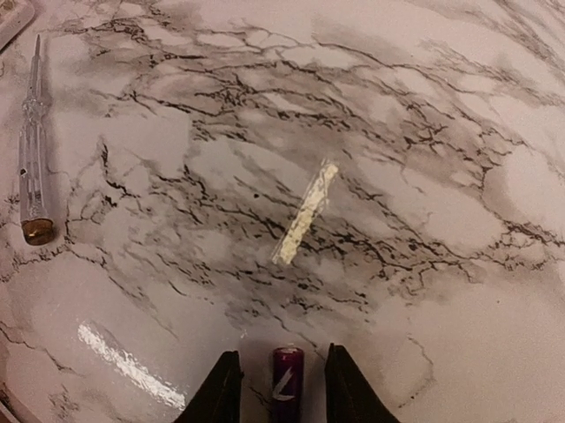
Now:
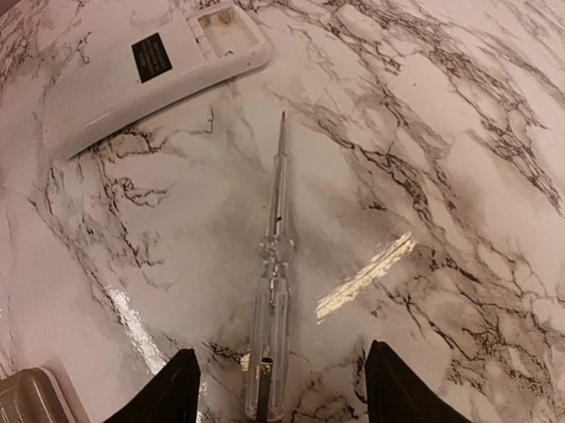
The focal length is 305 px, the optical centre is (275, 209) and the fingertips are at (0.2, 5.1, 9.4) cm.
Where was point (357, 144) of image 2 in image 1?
[89, 28]
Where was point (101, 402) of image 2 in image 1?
out of view
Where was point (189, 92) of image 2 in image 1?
out of view
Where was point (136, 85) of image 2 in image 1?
out of view
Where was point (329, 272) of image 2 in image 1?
[72, 106]
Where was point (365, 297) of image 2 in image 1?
[99, 108]
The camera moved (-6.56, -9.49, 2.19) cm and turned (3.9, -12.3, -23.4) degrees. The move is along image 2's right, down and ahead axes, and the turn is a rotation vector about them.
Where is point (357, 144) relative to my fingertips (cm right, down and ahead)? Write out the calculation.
Match in image 1: (89, 28)
Lens distortion: too large to triangulate
Depth by eye: about 13.3 cm
Right of the camera = (x - centre x) * depth / focal length = (357 - 275) * 13.3 / 305 = 3.6 cm
Down from the camera = (y - centre y) * depth / focal length = (144 - 209) * 13.3 / 305 = -2.8 cm
Offset = (right, down, depth) - fingertips = (3.6, -2.8, 13.3) - (0.2, 5.1, 9.4) = (3.4, -7.9, 3.9) cm
Between the fingers? no
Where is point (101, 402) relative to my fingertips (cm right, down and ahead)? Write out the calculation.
Match in image 1: out of view, so can't triangulate
Depth by eye: about 10.1 cm
Right of the camera: about -7.7 cm
Down from the camera: about 8.6 cm
Offset = (right, down, depth) - fingertips = (-7.7, 8.6, 10.1) - (0.2, 5.1, 9.4) = (-7.9, 3.5, 0.7) cm
Between the fingers? no
